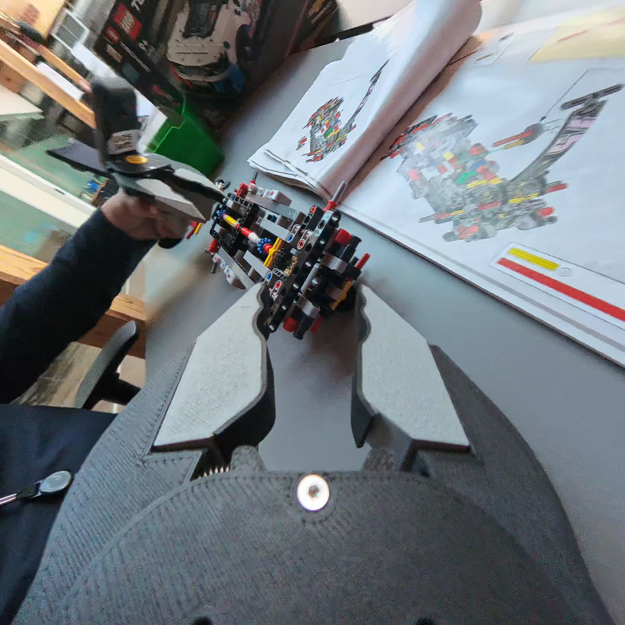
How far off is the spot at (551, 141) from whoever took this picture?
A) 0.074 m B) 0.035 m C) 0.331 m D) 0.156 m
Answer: D) 0.156 m
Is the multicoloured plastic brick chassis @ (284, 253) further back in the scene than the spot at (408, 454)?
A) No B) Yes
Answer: B) Yes
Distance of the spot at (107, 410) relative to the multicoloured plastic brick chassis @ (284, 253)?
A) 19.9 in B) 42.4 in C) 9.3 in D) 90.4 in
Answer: D) 90.4 in
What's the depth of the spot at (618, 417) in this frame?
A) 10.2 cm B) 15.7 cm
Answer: A) 10.2 cm
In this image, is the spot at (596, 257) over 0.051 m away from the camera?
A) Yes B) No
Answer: A) Yes
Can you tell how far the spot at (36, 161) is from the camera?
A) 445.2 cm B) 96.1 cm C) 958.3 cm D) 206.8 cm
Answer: A) 445.2 cm
